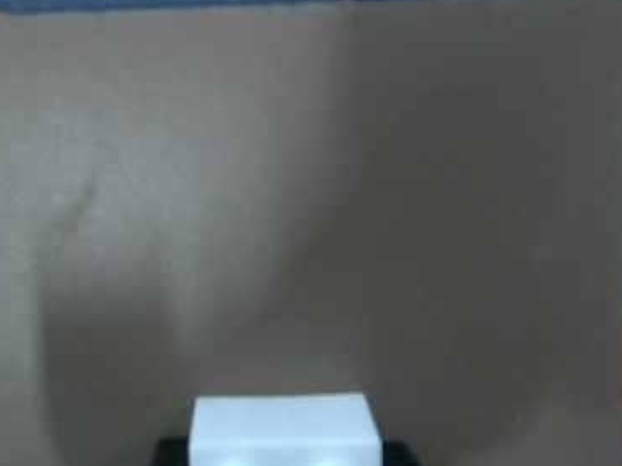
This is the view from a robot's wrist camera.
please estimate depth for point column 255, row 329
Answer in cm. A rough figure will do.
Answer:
Roughly 15 cm from the viewpoint.
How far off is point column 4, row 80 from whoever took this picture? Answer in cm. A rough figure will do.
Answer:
I'd say 14 cm.
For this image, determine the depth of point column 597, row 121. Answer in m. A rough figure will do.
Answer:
It's about 0.15 m away.
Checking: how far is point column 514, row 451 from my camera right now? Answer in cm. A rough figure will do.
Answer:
Point column 514, row 451 sits about 16 cm away.
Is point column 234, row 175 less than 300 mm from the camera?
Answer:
yes
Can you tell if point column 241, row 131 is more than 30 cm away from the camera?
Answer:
no
